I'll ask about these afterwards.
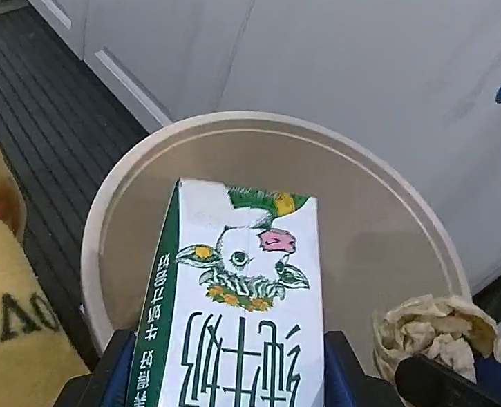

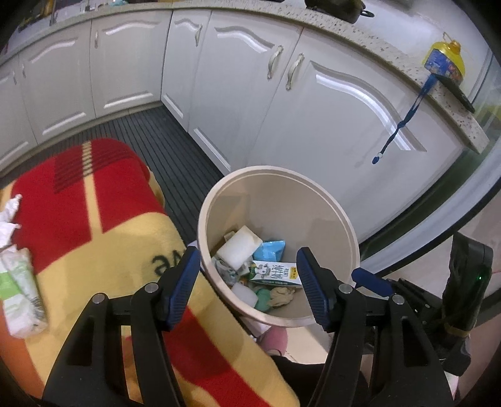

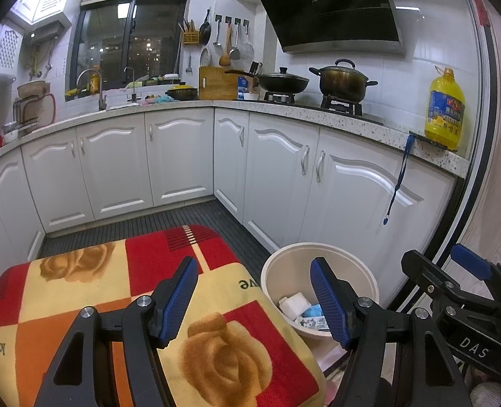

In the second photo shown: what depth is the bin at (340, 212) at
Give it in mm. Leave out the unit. 323
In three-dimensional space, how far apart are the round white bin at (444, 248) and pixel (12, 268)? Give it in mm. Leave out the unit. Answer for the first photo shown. 288
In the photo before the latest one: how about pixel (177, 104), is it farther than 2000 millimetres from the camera No.
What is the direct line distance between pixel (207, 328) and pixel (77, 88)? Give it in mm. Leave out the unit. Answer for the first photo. 942
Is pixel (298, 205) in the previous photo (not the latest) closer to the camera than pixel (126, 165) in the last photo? Yes.
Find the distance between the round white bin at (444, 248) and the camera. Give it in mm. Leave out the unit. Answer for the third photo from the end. 302
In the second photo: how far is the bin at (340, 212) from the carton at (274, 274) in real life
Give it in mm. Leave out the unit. 189
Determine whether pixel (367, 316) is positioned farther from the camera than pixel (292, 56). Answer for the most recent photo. No.
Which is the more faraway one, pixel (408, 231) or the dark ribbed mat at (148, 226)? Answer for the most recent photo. dark ribbed mat at (148, 226)
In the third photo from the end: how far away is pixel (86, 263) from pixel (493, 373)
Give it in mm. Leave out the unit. 198
